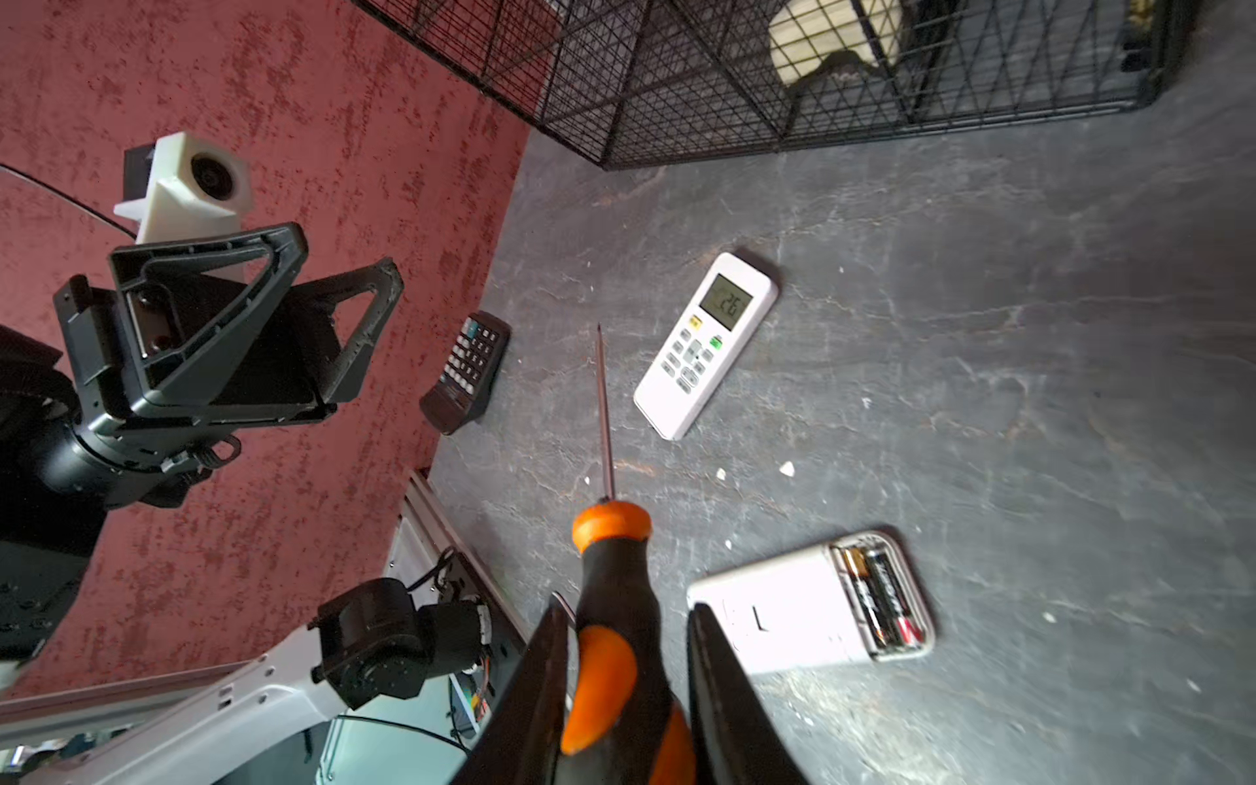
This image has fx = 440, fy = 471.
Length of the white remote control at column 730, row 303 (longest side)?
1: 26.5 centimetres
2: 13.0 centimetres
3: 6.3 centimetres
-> 2: 13.0 centimetres
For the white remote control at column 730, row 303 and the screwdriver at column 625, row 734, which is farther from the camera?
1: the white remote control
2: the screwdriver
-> 1: the white remote control
